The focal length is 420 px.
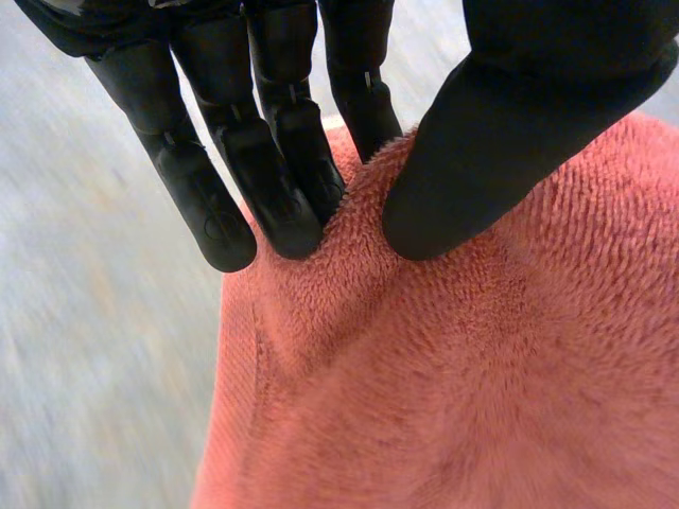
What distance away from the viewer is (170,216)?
58.0 cm

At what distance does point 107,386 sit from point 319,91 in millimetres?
523

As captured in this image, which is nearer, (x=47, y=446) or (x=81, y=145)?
(x=47, y=446)

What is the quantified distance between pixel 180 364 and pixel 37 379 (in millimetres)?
169

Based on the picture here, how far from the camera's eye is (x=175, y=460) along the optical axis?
462 millimetres

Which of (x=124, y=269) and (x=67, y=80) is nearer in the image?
(x=124, y=269)

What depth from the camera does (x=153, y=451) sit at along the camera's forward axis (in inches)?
18.31

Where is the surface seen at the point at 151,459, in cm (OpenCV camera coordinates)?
(-21.2, 22.6, 46.2)

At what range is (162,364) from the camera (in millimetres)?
502

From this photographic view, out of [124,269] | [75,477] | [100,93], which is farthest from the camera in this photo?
[100,93]

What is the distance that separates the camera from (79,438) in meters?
0.47

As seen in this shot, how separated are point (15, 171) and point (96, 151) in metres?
0.11

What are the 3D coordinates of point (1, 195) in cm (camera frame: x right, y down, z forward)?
(-48.1, -8.9, 58.6)

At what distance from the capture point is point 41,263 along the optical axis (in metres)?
0.55

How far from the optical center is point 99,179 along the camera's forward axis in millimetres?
600

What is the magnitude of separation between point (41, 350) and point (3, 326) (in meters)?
0.06

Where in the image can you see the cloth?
(477,371)

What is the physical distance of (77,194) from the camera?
590 mm
